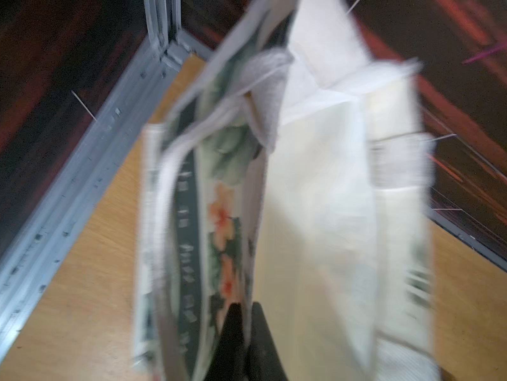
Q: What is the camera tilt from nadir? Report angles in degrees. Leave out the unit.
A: 22
